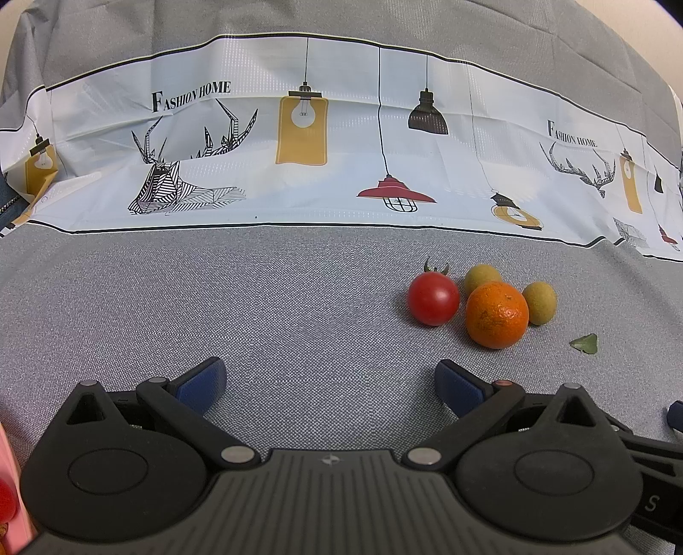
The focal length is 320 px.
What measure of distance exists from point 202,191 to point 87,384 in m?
0.262

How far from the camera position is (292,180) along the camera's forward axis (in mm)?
316

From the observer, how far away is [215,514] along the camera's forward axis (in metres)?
0.041

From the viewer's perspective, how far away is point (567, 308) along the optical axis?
0.194 metres

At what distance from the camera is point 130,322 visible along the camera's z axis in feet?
0.531

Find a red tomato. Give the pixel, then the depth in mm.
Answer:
(433, 299), 171 mm

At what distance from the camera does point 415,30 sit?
32.4 cm

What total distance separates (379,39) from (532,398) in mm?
435

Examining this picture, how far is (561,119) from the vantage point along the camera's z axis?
387 mm

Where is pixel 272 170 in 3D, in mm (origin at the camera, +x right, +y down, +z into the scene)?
(-67, -127, 331)

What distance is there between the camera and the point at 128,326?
15.9cm

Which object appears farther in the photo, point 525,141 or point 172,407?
point 525,141

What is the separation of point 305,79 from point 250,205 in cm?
19.8

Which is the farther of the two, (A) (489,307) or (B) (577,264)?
(B) (577,264)

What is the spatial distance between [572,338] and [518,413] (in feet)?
0.459

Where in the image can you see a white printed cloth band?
(341, 162)

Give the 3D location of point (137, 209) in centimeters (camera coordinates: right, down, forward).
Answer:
(-19.6, -7.7, 26.8)

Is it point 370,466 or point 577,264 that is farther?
point 577,264

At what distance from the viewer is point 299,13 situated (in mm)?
289
